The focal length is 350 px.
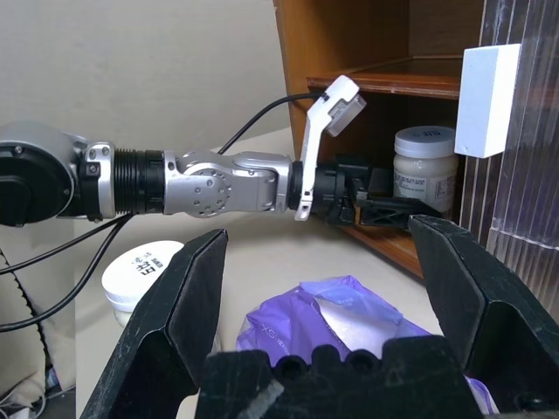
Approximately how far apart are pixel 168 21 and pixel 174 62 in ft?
0.29

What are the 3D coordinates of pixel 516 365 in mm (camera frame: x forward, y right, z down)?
(64, 46, 30)

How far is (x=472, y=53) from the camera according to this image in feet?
0.57

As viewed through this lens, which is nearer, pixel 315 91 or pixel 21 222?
pixel 21 222

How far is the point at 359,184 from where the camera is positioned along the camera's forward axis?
27.8 centimetres

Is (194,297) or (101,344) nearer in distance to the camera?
(194,297)

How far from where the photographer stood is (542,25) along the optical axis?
16.1cm

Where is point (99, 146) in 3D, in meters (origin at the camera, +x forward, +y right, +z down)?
(0.251, -0.131, -0.047)

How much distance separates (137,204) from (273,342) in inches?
5.89

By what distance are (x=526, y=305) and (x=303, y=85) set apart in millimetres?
311

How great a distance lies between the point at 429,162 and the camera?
0.27m

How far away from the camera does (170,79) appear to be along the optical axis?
2.751ft

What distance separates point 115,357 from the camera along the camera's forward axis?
63 mm

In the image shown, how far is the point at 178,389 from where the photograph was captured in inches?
2.90

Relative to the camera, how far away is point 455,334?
3.10 inches

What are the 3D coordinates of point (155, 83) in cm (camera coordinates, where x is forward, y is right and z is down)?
(82.8, -29.5, -30.7)

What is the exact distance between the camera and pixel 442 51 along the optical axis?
362mm

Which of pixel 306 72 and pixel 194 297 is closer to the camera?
pixel 194 297

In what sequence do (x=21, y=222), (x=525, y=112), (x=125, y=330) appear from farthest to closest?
(x=21, y=222) → (x=525, y=112) → (x=125, y=330)

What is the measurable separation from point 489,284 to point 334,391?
0.04 meters

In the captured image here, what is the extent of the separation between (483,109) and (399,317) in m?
0.12

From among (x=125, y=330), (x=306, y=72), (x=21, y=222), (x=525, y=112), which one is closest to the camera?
(x=125, y=330)
